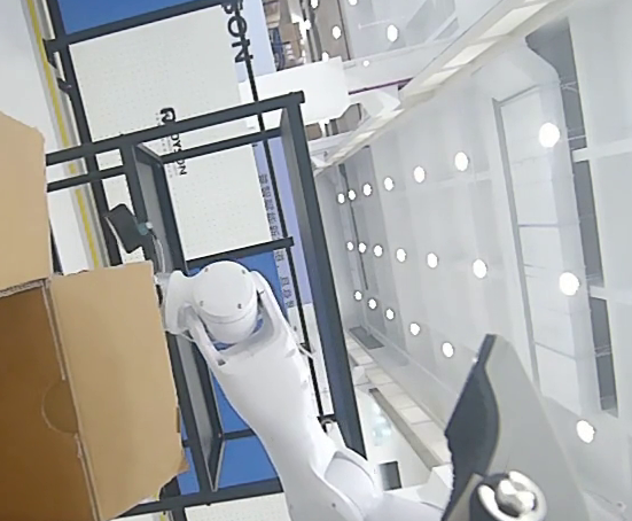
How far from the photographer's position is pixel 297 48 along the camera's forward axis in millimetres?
6556

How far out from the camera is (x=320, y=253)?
116.5cm

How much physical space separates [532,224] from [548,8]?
1.782 meters

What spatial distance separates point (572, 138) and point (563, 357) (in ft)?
6.283

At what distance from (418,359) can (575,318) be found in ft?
7.133

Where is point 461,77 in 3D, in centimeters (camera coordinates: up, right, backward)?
(179.4, 141.3, -593.1)

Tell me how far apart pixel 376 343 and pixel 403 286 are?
2.724ft

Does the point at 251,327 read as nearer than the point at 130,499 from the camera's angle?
No

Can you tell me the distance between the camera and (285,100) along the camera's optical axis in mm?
1072

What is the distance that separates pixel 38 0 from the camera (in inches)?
113.98

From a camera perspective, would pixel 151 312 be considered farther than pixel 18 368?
Yes

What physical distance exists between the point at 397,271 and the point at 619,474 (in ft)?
10.573

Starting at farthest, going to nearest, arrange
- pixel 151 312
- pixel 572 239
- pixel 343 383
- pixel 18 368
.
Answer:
pixel 572 239 > pixel 343 383 > pixel 151 312 > pixel 18 368

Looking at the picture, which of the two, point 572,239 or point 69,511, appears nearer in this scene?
point 69,511

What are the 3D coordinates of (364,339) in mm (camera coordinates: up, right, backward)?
(-1031, 622, -7352)

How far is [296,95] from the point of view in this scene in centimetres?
106.8

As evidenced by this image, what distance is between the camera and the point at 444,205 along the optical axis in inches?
258.69

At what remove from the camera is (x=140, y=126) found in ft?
9.966

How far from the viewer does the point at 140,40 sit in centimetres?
299.7

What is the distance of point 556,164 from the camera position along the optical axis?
507.9cm

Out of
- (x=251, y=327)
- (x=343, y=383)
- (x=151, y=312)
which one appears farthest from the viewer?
(x=343, y=383)

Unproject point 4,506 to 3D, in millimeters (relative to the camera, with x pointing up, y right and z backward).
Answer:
(-217, -274, -428)
